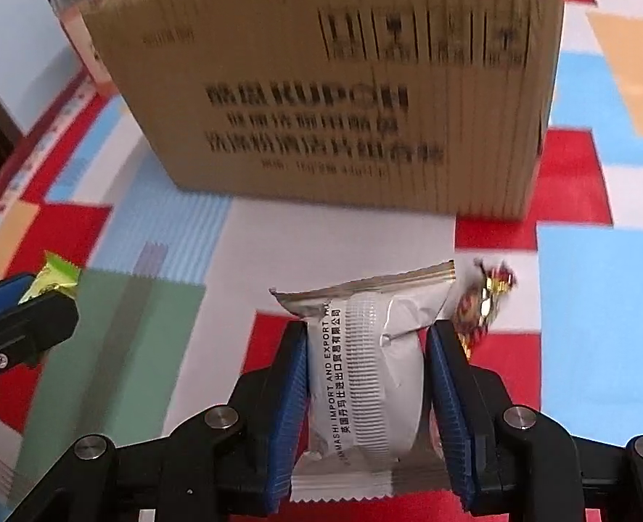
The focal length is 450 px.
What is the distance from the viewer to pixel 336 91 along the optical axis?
18.9 centimetres

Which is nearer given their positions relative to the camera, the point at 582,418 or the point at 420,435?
the point at 420,435

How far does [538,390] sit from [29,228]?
15.85 inches

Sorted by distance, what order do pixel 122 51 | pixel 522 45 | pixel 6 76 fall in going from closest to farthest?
pixel 522 45, pixel 122 51, pixel 6 76

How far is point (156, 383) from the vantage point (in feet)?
0.78

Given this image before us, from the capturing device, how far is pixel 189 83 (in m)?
0.21

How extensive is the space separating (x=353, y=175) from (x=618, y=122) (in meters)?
0.20

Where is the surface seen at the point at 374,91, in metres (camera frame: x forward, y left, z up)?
(0.183, -0.022, 0.073)

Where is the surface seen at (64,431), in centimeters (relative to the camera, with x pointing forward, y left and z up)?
(23.2, 16.1, -10.9)

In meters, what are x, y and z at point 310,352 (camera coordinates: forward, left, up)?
(0.106, 0.003, -0.022)

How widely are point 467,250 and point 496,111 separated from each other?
3.47 inches

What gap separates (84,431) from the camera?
9.05 inches

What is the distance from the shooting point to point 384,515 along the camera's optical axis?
0.585 feet

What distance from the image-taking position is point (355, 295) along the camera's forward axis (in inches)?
4.44

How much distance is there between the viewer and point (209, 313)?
25.5 centimetres

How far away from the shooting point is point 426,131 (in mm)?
195

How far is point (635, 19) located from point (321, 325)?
0.46m

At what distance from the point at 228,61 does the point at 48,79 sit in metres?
1.04

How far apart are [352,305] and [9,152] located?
124.3 centimetres

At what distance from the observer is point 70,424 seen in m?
0.23

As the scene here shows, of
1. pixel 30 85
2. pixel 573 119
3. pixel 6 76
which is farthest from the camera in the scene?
pixel 30 85

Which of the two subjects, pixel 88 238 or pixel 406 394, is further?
pixel 88 238

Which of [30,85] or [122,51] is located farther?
[30,85]
